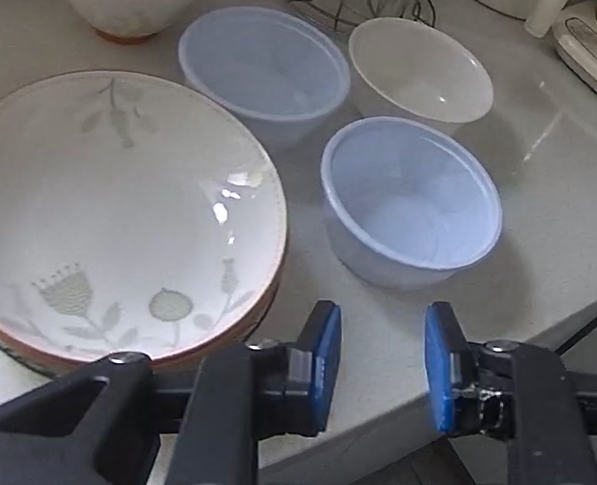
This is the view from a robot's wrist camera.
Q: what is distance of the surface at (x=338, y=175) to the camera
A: 394 mm
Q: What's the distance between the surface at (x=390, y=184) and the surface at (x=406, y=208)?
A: 20 mm
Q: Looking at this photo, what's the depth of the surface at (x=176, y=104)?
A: 366 mm
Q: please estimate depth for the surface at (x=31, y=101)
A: 332 mm
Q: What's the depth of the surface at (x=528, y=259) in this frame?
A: 434 mm
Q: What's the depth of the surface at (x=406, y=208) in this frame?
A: 430 mm
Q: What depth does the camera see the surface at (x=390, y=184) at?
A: 430 mm
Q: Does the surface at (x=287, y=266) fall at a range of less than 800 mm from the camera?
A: yes
